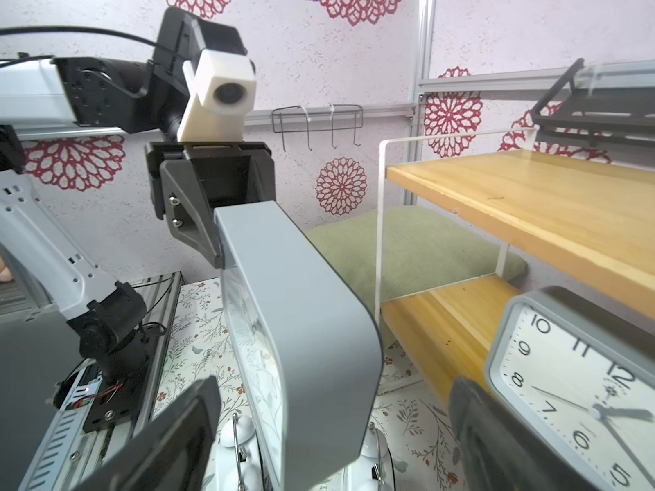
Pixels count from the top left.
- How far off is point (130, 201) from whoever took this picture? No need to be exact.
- Around 0.68 metres
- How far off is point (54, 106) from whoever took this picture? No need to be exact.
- Around 0.27 metres
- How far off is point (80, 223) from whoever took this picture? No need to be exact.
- Around 0.67 metres
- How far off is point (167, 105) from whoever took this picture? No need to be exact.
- Around 0.27 metres
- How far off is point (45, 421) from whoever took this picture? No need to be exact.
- Around 0.43 metres
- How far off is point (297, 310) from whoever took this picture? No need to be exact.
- Around 0.11 metres
